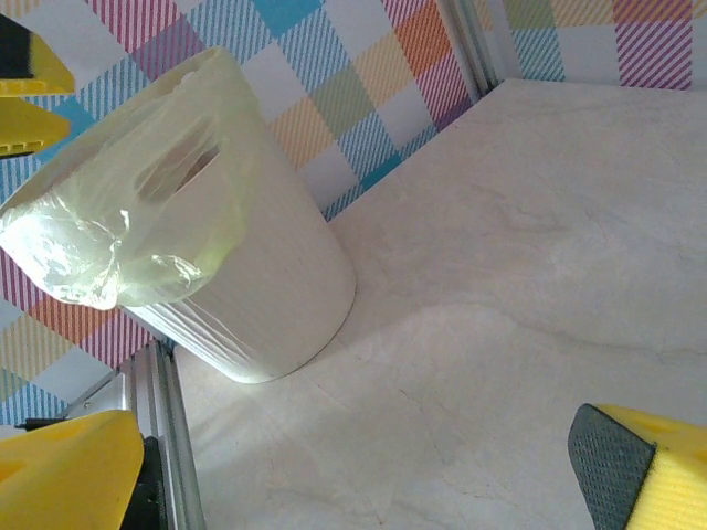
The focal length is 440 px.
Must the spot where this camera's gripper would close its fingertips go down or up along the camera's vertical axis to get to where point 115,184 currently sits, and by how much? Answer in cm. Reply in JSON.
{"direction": "up", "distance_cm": 9.4}

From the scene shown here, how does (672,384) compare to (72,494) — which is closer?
(72,494)

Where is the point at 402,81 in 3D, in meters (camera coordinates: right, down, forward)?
(0.091, -0.311, 0.726)

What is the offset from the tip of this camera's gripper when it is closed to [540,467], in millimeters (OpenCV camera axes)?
(136, 108, 214)

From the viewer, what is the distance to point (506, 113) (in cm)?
65.6

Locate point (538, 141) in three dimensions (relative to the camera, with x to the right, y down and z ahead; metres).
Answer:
(0.250, -0.164, 0.568)

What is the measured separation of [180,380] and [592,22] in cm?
71.8

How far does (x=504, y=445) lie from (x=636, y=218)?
254 millimetres

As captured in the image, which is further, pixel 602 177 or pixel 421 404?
pixel 602 177

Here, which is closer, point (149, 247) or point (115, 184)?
point (115, 184)

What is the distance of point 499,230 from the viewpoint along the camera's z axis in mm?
492

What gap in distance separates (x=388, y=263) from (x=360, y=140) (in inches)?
11.06

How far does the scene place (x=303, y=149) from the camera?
69.7cm

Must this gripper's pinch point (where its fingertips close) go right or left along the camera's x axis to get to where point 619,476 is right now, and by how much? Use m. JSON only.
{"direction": "right", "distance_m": 0.047}

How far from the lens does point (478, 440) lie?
342mm

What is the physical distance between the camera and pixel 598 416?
3.23 inches

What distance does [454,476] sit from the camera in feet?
1.091

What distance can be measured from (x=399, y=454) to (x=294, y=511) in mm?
107

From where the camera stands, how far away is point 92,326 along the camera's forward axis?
0.665 meters

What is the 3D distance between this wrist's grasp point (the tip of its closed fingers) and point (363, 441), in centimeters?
32.4

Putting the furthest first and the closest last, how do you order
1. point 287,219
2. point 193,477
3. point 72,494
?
point 193,477
point 287,219
point 72,494

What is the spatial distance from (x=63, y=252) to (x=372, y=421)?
294 millimetres

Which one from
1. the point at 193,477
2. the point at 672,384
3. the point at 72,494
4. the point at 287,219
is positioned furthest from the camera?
the point at 193,477

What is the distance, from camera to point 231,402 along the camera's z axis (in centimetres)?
51.6

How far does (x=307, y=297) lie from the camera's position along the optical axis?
1.532ft

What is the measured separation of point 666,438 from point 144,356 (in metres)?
0.737

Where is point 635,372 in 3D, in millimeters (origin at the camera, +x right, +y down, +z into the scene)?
(214, 79, 319)
